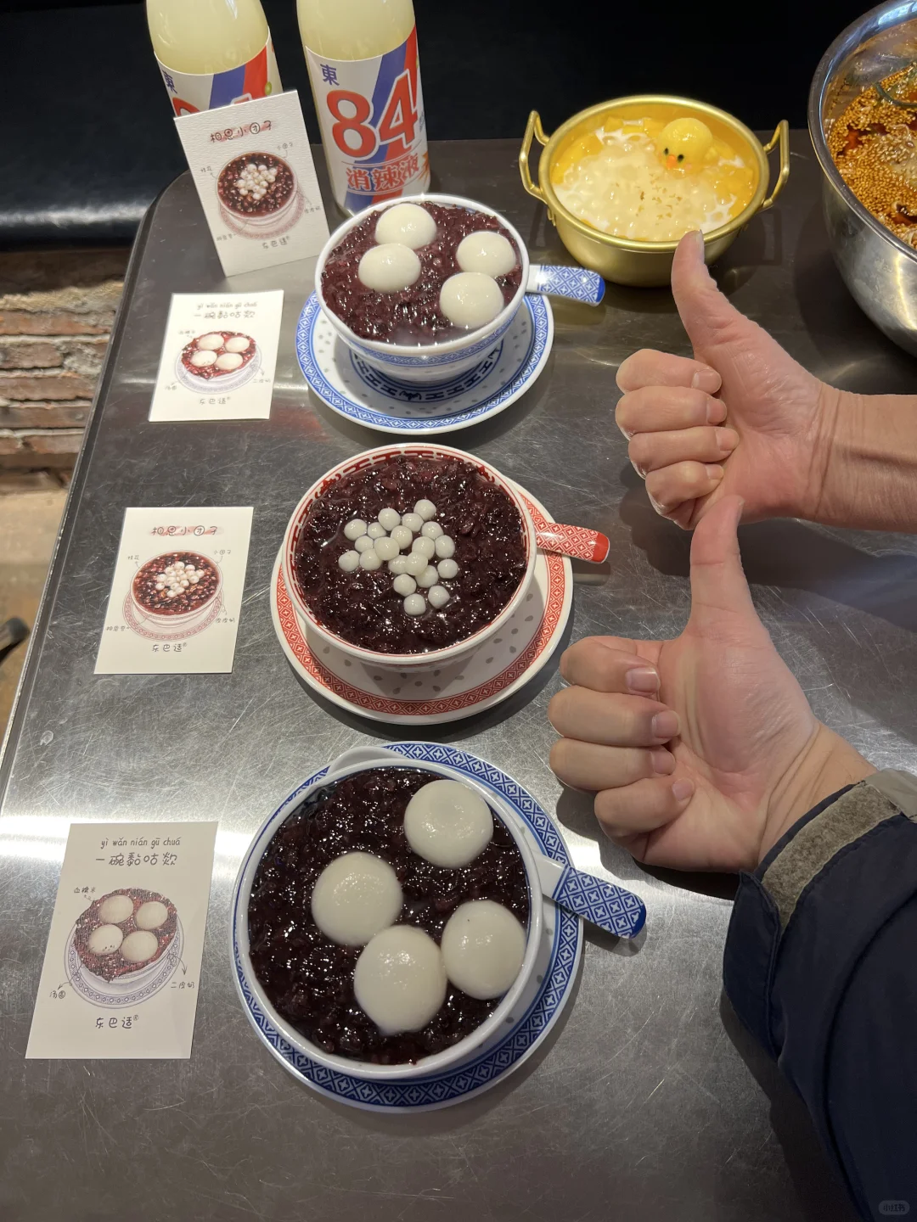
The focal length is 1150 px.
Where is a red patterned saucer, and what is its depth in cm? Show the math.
Position in the image: (449, 677)
Endpoints: (305, 680), (564, 628)
Span in the image = √((564 − 305)² + (680 − 628)²) = 264 px
Physical span ≈ 12.9 cm
Distance = focal length × physical span ÷ span in the image = 1150 × 12.9 ÷ 264 = 56.2 cm
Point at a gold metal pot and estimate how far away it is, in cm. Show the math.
Position in the image: (628, 249)
Endpoints: (536, 198), (788, 159)
Span in the image = √((788 − 536)² + (198 − 159)²) = 255 px
Physical span ≈ 14.7 cm
Distance = focal length × physical span ÷ span in the image = 1150 × 14.7 ÷ 255 = 66.3 cm
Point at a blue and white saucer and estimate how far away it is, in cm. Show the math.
Position in the image: (530, 1002)
Endpoints: (364, 1108), (548, 819)
Span in the image = √((548 − 364)² + (1108 − 819)²) = 343 px
Physical span ≈ 14.5 cm
Distance = focal length × physical span ÷ span in the image = 1150 × 14.5 ÷ 343 = 48.6 cm
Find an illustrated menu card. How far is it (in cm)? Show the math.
Position in the image: (126, 942)
Endpoints: (94, 1057), (158, 825)
Span in the image = √((158 − 94)² + (1057 − 825)²) = 241 px
Physical span ≈ 11.1 cm
Distance = focal length × physical span ÷ span in the image = 1150 × 11.1 ÷ 241 = 53.0 cm
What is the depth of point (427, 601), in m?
0.534
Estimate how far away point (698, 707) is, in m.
0.529
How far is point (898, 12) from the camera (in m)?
0.623
